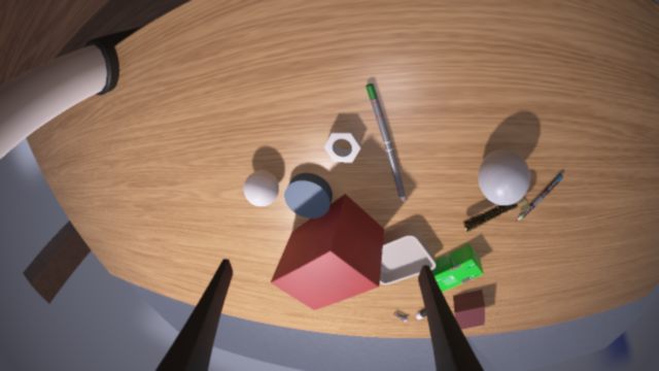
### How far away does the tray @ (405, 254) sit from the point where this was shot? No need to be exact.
35 cm

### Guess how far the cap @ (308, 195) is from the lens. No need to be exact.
31 cm

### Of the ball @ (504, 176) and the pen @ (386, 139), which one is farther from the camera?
the pen

